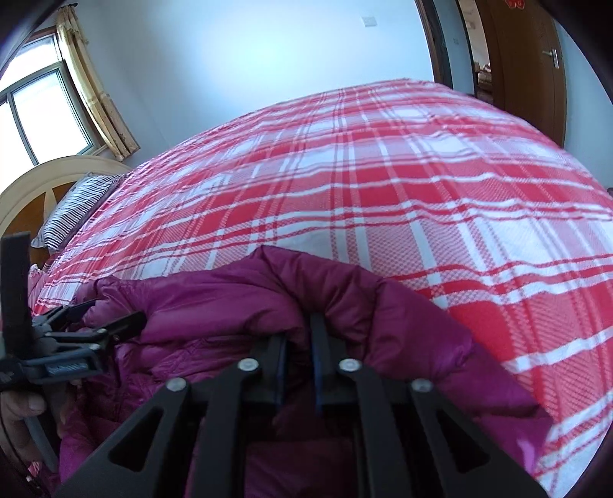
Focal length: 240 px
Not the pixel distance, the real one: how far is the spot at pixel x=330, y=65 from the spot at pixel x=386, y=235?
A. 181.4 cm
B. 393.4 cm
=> A
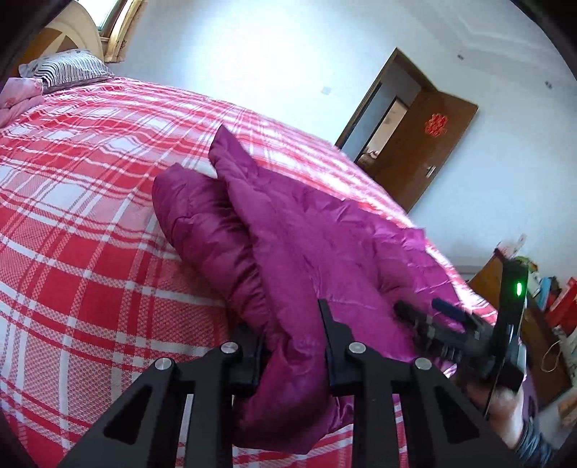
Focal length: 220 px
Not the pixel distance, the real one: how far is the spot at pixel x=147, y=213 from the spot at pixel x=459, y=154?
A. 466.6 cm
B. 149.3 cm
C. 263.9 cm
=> C
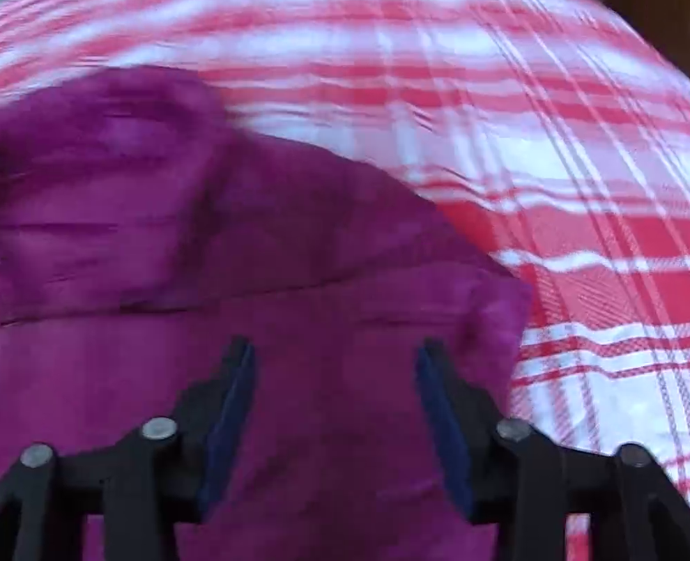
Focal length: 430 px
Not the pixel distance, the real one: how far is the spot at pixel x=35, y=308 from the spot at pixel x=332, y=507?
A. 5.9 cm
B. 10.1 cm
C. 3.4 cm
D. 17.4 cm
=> D
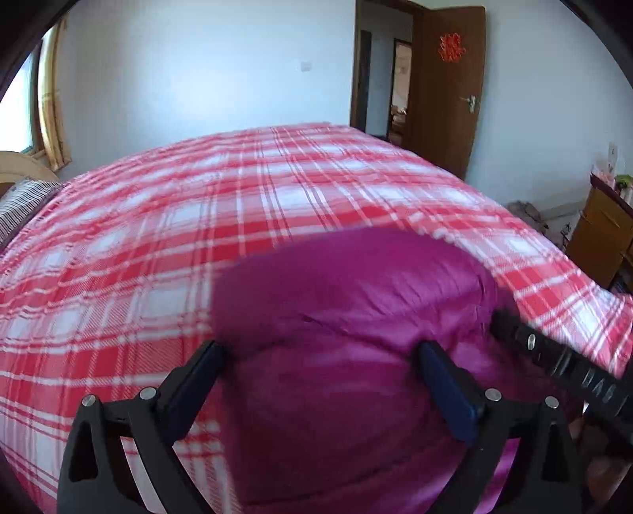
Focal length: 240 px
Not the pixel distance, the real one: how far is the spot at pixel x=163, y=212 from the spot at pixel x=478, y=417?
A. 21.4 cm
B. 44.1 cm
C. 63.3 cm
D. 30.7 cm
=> B
